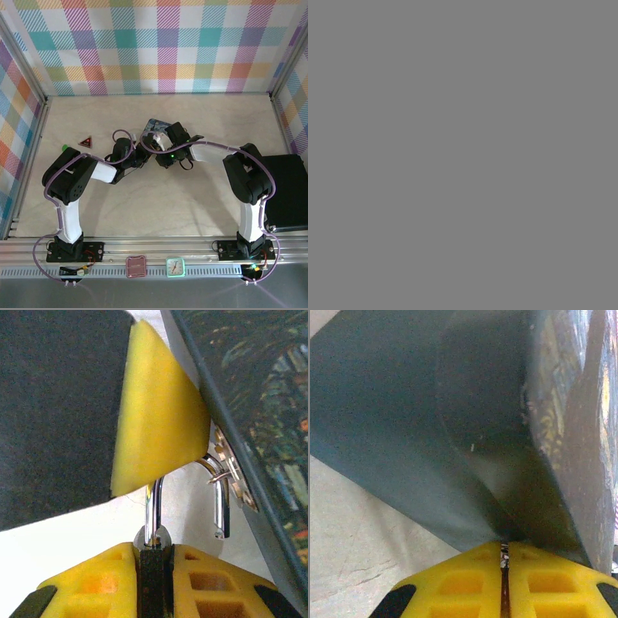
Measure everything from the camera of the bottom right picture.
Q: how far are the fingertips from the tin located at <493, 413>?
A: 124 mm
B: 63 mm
B
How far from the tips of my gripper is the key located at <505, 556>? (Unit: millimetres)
15 mm
